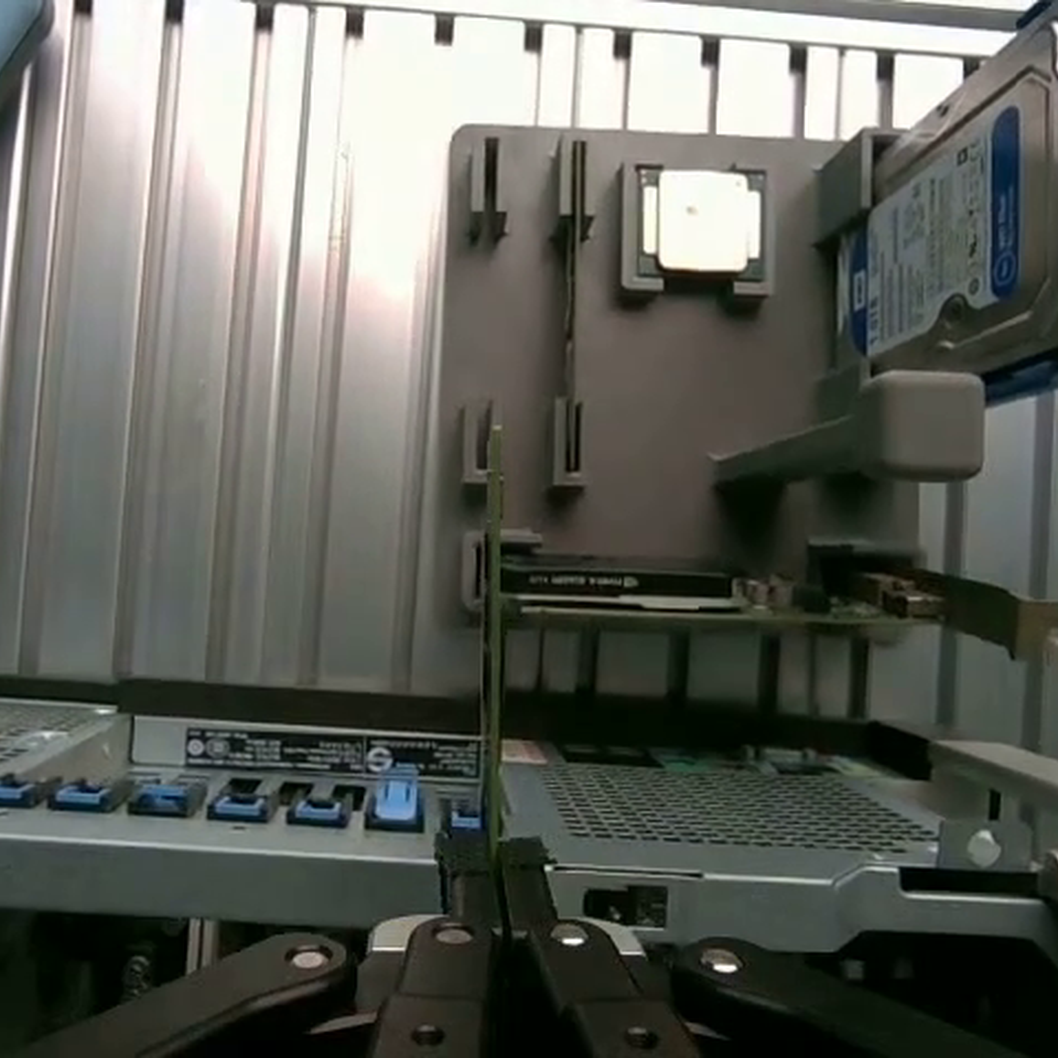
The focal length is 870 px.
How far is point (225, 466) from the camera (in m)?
0.372
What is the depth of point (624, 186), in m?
0.360
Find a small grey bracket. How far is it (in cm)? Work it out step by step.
Pixel: (845, 177)
Edge pixels: (824, 246), (867, 128)
Size in the image = sqrt((867 - 824)**2 + (246 - 128)**2) = 126 px
Physical size ~ 4.8 cm
Depth = focal length * physical size / size in the image = 870 * 4.8 / 126 = 33.1 cm
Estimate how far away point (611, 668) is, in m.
0.377
